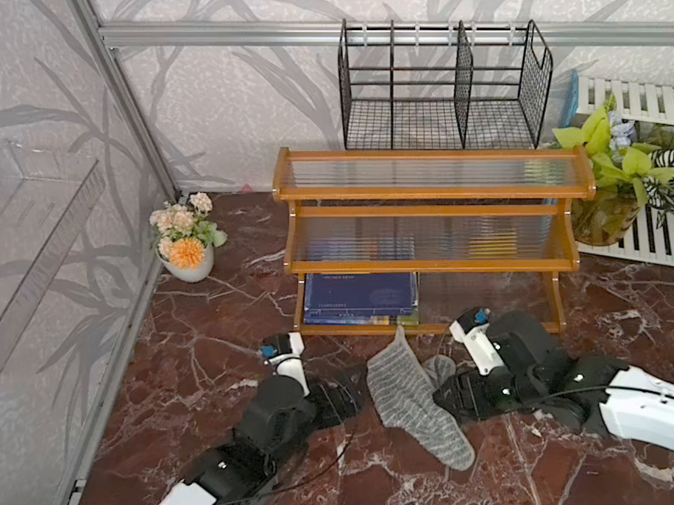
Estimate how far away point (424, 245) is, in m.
1.126
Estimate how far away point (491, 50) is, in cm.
102.0
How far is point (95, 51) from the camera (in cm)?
95.9
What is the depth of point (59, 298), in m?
0.895
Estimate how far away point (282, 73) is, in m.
1.046
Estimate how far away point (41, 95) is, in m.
0.843
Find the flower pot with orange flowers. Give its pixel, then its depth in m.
(186, 240), 0.995 m
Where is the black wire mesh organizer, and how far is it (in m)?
(404, 87), 1.073 m
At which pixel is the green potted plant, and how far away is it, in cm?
(632, 173), 92.4 cm
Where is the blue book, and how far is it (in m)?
(391, 300), 0.995 m
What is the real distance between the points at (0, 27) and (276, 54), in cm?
41.7
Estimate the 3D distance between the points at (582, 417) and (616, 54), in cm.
72.4
